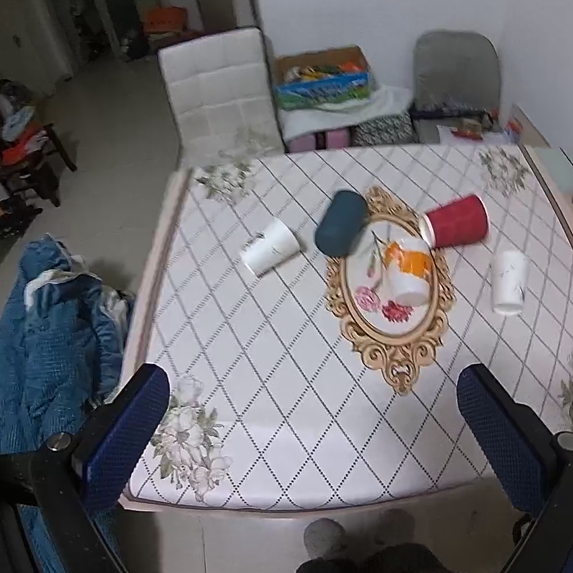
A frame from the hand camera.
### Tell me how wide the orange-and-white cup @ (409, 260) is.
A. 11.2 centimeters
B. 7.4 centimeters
B. 7.4 centimeters

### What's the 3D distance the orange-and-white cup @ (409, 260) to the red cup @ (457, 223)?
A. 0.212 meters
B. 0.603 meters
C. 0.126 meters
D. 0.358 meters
C. 0.126 meters

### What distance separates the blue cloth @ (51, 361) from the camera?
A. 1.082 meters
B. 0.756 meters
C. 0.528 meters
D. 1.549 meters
B. 0.756 meters

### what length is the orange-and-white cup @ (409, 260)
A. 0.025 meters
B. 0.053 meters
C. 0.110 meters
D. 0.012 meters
C. 0.110 meters

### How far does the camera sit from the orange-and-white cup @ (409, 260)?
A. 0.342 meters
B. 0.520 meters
B. 0.520 meters

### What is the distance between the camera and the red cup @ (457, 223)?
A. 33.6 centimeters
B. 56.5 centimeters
B. 56.5 centimeters

